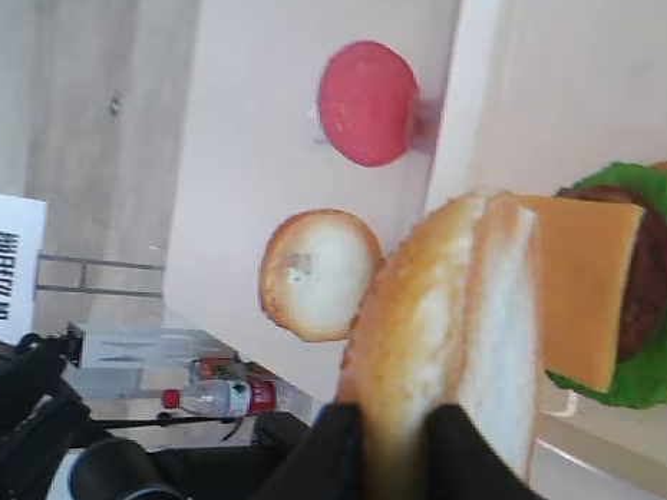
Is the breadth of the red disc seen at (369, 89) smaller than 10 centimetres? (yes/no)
yes
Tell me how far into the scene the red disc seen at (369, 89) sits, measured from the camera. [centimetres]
46.0
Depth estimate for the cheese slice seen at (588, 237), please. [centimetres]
32.4
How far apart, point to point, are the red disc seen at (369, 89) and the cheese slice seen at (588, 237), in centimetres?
20.5
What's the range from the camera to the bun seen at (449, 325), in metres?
0.118
